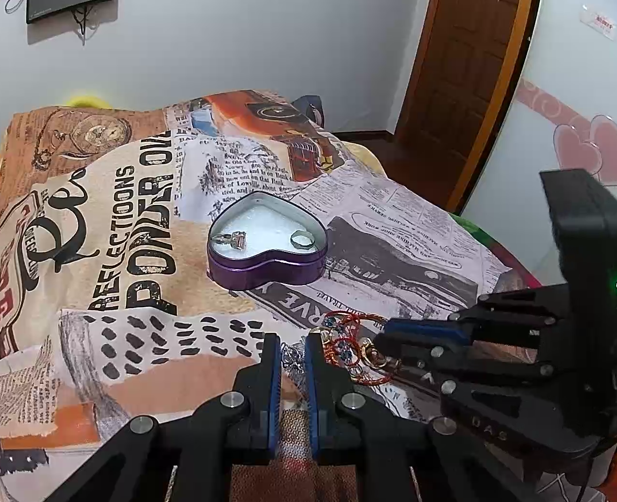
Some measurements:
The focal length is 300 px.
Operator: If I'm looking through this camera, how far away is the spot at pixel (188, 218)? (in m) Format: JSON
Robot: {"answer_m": 0.272}
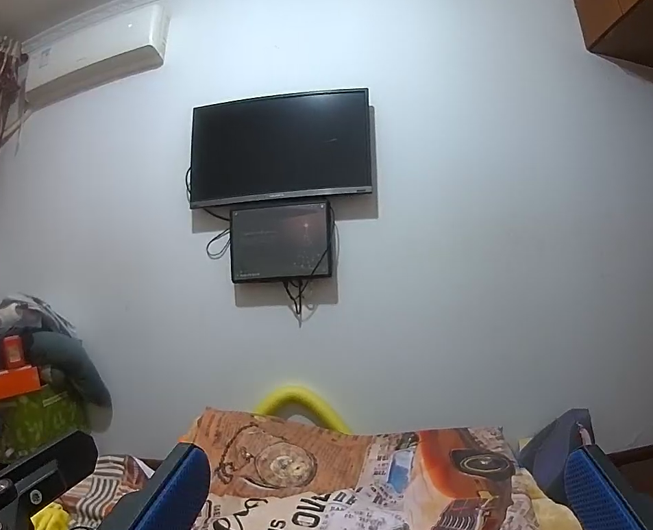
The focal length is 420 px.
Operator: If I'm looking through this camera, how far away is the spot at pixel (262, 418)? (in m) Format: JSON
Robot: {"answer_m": 0.977}
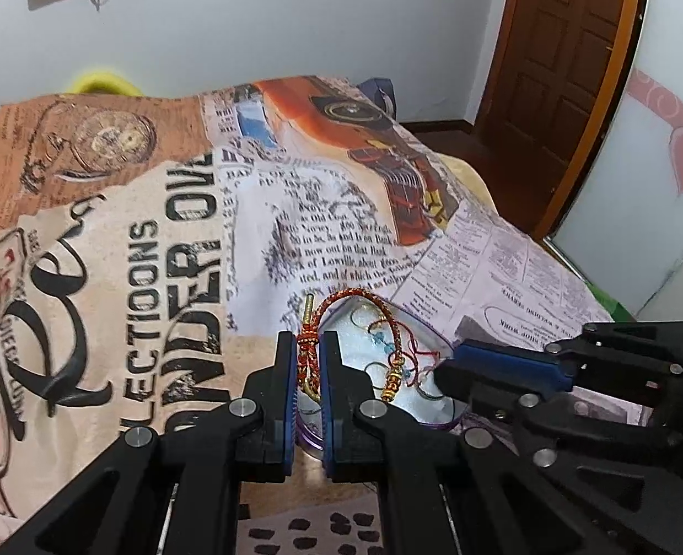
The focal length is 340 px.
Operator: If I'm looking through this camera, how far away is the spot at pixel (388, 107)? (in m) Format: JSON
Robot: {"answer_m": 1.289}
